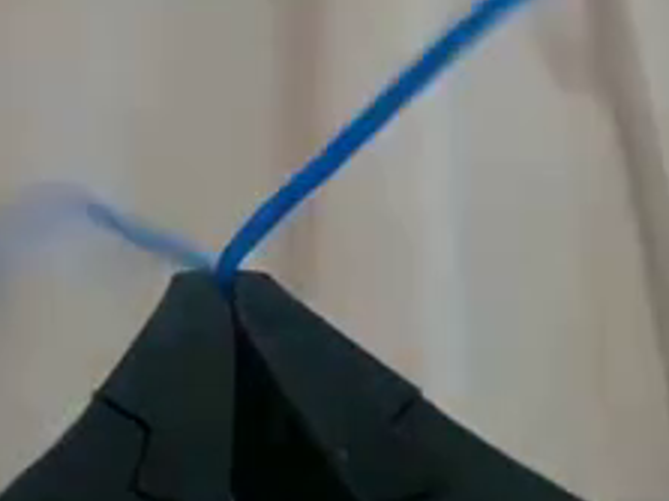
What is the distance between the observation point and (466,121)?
0.963 feet

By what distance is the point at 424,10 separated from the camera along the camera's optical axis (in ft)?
0.988

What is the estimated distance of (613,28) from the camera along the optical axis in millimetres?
341

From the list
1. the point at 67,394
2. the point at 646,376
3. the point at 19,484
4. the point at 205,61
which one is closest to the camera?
the point at 19,484

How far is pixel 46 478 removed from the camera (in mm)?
62

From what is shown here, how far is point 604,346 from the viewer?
0.945ft

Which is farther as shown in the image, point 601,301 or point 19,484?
point 601,301

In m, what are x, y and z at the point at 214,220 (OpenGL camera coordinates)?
(-0.030, 0.007, -0.240)

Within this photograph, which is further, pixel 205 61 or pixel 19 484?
pixel 205 61

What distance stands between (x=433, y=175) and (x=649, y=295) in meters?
0.074

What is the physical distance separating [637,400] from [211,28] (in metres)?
0.153

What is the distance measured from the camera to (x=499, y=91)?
304 millimetres

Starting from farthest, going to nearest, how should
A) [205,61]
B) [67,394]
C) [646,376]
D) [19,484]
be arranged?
1. [646,376]
2. [205,61]
3. [67,394]
4. [19,484]

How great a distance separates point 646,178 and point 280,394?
263mm

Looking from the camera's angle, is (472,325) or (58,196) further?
(472,325)

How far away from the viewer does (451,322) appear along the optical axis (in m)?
0.265

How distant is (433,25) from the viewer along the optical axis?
0.988ft

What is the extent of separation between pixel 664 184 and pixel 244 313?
0.256 m

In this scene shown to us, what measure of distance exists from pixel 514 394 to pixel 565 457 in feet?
0.065

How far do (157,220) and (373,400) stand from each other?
0.162m

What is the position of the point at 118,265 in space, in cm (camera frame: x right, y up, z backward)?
(-5.1, -0.4, -22.3)

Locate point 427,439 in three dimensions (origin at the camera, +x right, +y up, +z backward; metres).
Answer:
(0.006, -0.013, -0.072)

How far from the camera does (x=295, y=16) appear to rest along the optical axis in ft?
0.904
